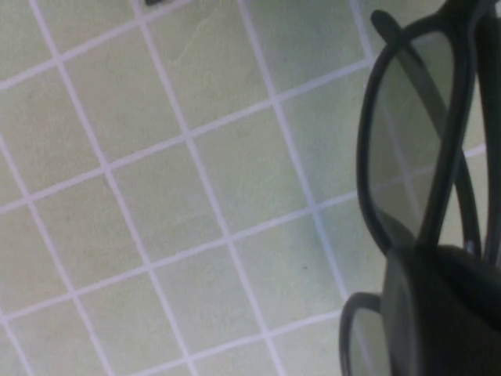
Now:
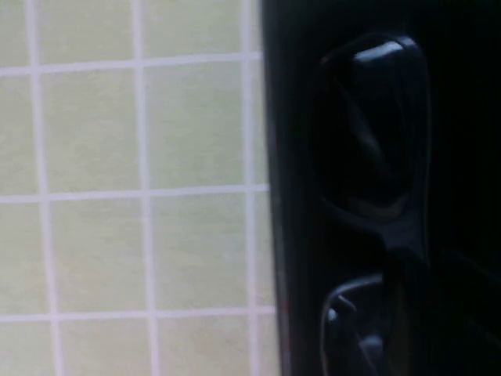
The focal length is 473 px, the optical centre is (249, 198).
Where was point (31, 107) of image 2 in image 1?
out of view
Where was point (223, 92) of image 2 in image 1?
out of view
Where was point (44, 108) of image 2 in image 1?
out of view
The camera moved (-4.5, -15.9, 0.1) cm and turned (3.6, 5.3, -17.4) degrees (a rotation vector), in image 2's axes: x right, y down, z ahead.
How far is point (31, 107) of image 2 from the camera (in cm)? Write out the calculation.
In image 1: out of view, so can't triangulate
Estimated depth ≈ 17.5 cm
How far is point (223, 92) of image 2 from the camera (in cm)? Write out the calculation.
In image 1: out of view, so can't triangulate
Estimated depth ≈ 16.9 cm
